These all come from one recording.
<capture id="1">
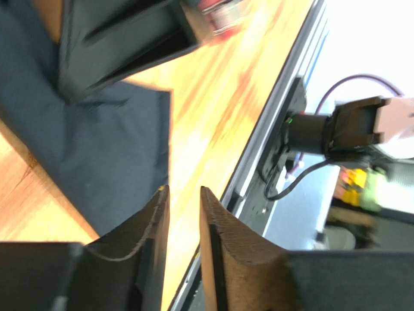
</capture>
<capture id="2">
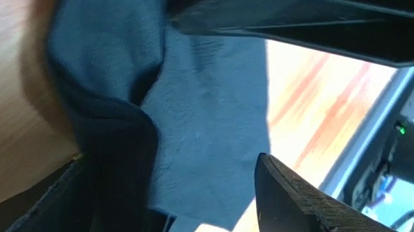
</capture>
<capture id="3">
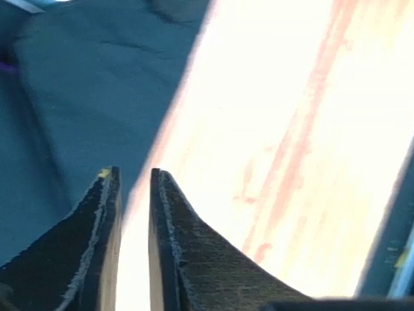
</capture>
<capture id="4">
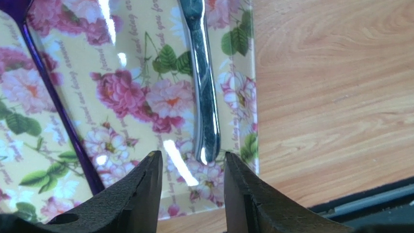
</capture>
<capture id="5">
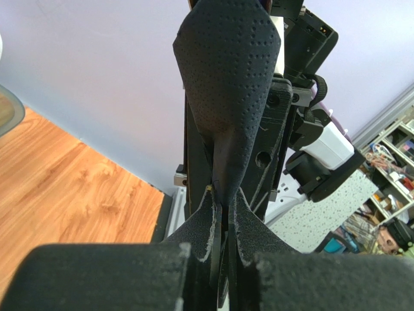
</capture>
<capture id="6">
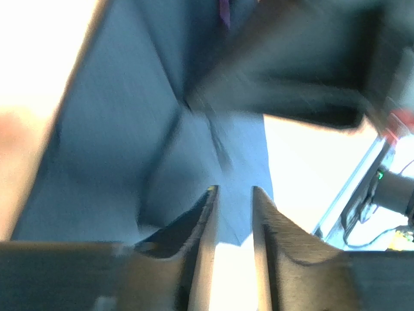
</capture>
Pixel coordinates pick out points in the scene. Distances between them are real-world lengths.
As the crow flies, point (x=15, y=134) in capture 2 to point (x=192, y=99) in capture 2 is 3 inches.
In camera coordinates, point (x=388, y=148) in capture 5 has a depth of 174 inches.
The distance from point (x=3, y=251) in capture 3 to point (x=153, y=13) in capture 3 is 4 inches.
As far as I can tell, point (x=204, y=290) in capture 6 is 3 inches from the camera.
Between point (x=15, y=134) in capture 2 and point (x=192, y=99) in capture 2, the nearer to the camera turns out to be point (x=15, y=134) in capture 2.
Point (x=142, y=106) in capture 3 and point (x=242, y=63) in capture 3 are 2 inches apart.
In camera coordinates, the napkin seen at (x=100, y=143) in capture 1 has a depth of 7 inches.
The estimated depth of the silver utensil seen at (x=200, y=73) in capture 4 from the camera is 8 inches.
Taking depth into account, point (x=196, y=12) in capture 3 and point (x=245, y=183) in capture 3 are 3 inches apart.
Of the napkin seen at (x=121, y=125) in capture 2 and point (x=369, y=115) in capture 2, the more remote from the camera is point (x=369, y=115) in capture 2.
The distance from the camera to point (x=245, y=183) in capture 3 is 10 inches.
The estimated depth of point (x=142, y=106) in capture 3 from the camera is 9 inches.
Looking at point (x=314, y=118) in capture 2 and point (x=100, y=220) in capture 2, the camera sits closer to point (x=100, y=220) in capture 2.
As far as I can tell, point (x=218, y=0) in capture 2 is 6 inches from the camera.
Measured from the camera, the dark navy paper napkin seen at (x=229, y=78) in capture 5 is 4 inches away.
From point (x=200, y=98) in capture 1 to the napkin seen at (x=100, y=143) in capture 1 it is 5 inches.
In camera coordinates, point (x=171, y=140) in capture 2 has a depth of 7 inches.
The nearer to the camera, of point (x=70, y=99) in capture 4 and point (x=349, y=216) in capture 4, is point (x=70, y=99) in capture 4.
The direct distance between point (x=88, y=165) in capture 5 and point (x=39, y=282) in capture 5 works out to 28 inches.
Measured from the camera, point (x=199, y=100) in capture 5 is 5 inches away.
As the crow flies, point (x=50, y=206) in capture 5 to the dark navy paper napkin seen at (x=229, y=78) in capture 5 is 22 inches.
